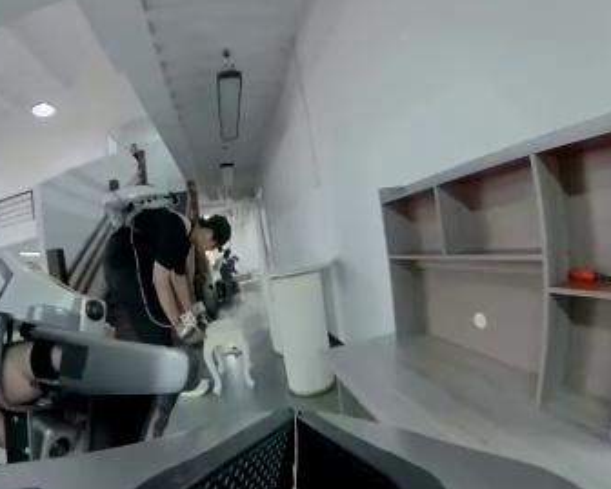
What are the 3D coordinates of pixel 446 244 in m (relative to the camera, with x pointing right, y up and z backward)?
(0.385, 0.005, -0.705)

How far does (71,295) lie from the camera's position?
162 millimetres

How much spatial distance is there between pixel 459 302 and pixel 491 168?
0.456 metres

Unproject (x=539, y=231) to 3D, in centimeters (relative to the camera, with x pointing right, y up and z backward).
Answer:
(54.9, 4.2, -53.7)

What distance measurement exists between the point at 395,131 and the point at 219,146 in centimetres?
266.7

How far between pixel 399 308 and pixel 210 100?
2.429 m

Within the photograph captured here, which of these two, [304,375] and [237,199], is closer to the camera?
[304,375]

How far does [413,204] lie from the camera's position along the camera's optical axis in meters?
0.988

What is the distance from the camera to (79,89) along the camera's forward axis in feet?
10.259

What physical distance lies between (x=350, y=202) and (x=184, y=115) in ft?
6.537

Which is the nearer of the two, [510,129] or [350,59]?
[510,129]

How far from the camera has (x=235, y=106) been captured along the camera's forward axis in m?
2.136

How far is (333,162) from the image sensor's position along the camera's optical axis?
164.1cm

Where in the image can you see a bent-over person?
(170, 260)

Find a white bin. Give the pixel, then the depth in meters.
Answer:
[304,331], 1.390 meters

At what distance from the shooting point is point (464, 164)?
69.7 cm

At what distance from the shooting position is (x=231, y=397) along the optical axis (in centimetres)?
144.5

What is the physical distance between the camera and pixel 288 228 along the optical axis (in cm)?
281.4
